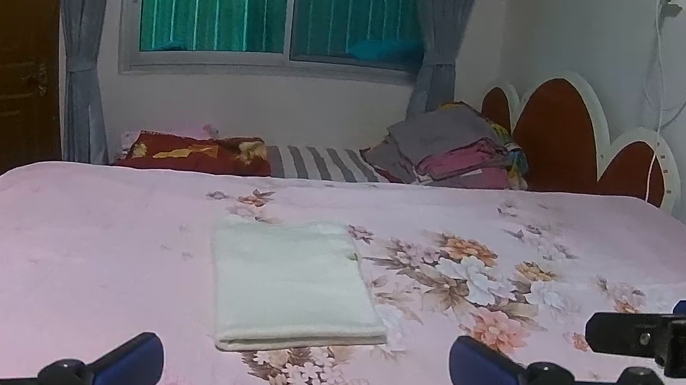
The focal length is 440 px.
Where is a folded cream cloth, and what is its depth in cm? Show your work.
Position in the image: (290, 285)
Opposite edges: (214, 283), (363, 280)
Apparent size = √((363 - 214)² + (283 - 280)²) = 149 px
Actual size ≈ 17.7 cm
Distance from the camera = focal length × actual size / apparent size = 440 × 17.7 / 149 = 52.3 cm
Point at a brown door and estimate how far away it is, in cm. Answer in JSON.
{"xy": [3, 40], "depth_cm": 176.8}
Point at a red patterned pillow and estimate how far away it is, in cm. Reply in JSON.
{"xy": [195, 149], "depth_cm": 172.0}
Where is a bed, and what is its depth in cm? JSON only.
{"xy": [23, 258], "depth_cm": 50.9}
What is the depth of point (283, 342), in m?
0.439
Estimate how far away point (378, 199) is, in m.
0.869
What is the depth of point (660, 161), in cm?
111.5
